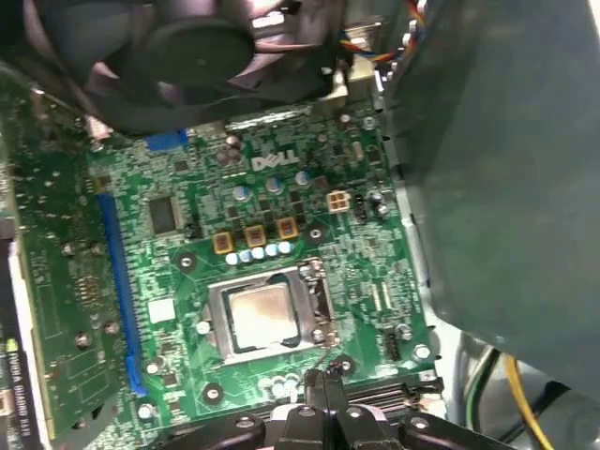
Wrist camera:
Query: What is the distance between the grey box at (506, 169) and the black fan at (188, 56), measured point to point?
a) 6.2cm b) 10.4cm
Result: b
Query: What is the distance between the surface at (57, 420) and the cpu at (261, 316), measured point to point?
a) 5.8cm b) 9.8cm
Result: b
Query: What is the distance between the surface at (188, 295) and the surface at (290, 256), measured point to point?
a) 1.5cm b) 2.4cm c) 3.8cm d) 6.2cm
Result: d
Query: What is the distance between the surface at (394, 310) and the surface at (195, 311), measured point to point?
a) 22.0cm b) 11.2cm c) 15.7cm
Result: b
Query: What is the distance between the surface at (527, 77) and the surface at (97, 401), measured point to point?
a) 20.2cm b) 37.1cm c) 68.0cm d) 124.7cm
Result: a
